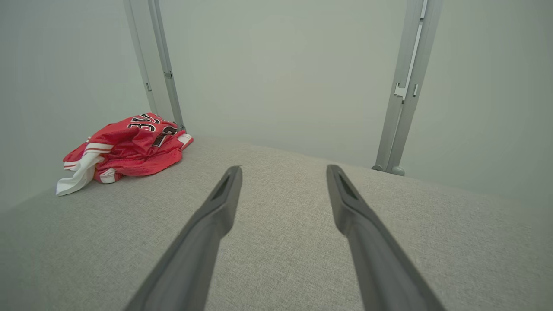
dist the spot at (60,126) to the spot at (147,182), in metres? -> 0.517 metres
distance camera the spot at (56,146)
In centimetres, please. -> 63.6 centimetres
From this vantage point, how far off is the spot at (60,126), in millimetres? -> 634 millimetres
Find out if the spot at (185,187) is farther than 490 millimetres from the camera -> Nope
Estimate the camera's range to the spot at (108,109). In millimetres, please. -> 751 millimetres
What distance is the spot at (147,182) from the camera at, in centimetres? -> 38.4 centimetres
